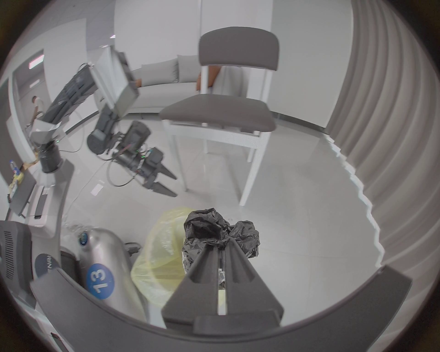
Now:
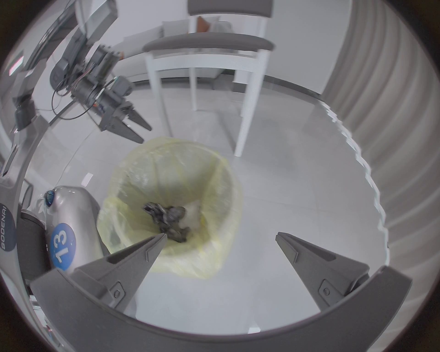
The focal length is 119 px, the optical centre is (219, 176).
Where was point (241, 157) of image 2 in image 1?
[245, 206]
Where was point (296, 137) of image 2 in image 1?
[298, 180]
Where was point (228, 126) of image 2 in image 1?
[235, 172]
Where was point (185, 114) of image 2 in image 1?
[197, 156]
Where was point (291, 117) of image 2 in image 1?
[295, 158]
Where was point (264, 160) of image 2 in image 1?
[265, 209]
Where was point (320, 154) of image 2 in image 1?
[320, 197]
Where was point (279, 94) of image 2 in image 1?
[284, 131]
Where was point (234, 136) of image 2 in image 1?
[240, 183]
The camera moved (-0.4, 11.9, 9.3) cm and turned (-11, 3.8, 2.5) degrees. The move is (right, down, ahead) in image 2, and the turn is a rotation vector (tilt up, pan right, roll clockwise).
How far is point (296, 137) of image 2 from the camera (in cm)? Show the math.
Match in image 1: (298, 180)
Lens distortion: too large to triangulate
Estimated depth ≈ 67.7 cm
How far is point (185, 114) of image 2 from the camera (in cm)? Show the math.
Match in image 1: (197, 156)
Lens distortion: too large to triangulate
Estimated depth ≈ 73.7 cm
